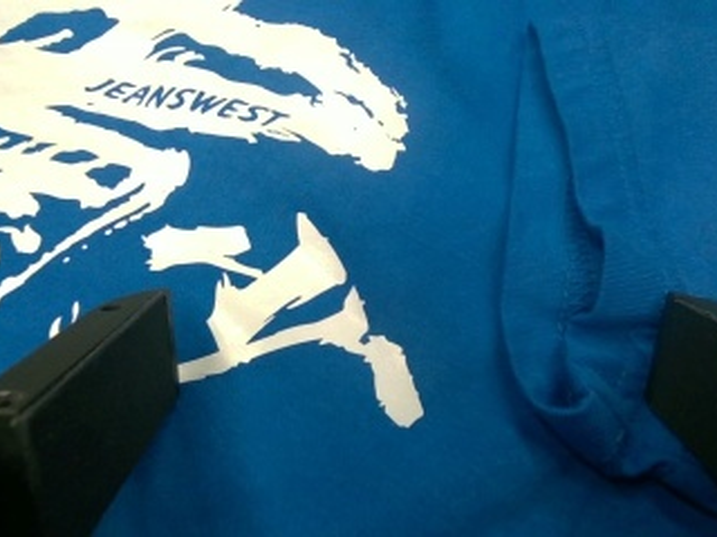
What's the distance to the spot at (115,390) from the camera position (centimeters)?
6.8cm
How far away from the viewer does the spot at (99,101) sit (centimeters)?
11.4cm
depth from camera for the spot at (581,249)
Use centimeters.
9.0cm
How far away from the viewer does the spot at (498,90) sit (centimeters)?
11.5cm
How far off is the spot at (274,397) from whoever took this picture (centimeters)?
8.3cm
